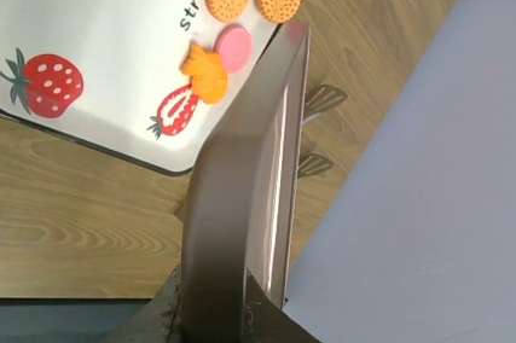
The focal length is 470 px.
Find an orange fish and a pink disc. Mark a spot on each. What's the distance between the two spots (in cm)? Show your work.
Orange fish: pixel (203, 64), depth ≈ 42.4 cm
Pink disc: pixel (235, 42), depth ≈ 44.6 cm
Offset across the image ≈ 4.0 cm
Depth offset = 44.6 − 42.4 = 2.2 cm
Total distance = √(offset across the image² + depth offset²) = √(4.0² + 2.2²) = 4.6 cm
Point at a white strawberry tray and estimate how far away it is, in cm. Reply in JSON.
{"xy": [90, 12], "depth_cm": 33.4}
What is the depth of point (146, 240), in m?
0.53
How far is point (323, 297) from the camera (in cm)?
91.2
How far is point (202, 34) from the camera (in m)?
0.42
